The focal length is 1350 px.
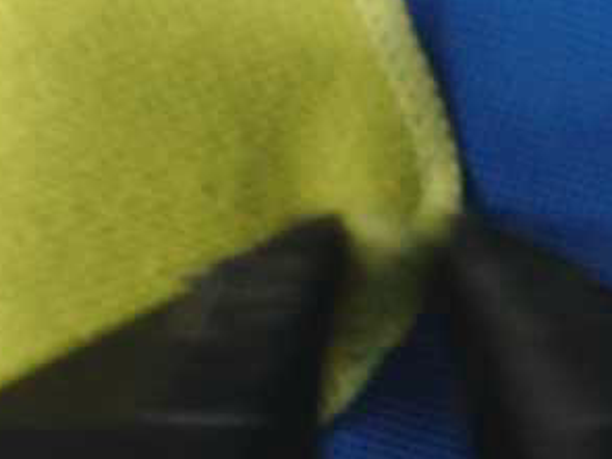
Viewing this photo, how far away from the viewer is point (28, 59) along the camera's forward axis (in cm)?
16.7

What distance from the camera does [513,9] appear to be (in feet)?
0.570

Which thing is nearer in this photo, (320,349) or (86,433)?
(86,433)

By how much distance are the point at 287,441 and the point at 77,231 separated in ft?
0.223

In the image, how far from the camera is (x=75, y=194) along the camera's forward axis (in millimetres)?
165

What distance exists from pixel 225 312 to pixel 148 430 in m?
0.028

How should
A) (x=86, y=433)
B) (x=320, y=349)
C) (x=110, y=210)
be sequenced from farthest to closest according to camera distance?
1. (x=110, y=210)
2. (x=320, y=349)
3. (x=86, y=433)

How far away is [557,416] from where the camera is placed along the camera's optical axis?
0.094m

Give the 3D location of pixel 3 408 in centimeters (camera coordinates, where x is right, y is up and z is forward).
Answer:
(-2.0, -1.2, 9.1)

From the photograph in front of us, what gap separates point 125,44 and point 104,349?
7.0cm

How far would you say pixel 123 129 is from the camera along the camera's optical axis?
6.52 inches

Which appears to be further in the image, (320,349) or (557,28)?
(557,28)

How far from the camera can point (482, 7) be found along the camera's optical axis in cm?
17.4

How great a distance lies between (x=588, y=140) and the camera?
0.566 feet

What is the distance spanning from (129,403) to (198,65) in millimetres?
81

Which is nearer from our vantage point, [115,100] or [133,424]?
[133,424]

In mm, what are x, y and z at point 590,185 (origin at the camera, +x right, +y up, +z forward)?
(37, 6, 172)

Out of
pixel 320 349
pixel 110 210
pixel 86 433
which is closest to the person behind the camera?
pixel 86 433

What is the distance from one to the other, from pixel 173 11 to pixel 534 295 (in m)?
0.069

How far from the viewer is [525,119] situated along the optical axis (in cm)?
17.3

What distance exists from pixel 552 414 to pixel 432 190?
0.074m

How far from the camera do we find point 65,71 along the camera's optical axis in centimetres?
16.6

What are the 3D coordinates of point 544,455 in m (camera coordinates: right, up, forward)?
(0.018, -0.017, 0.099)
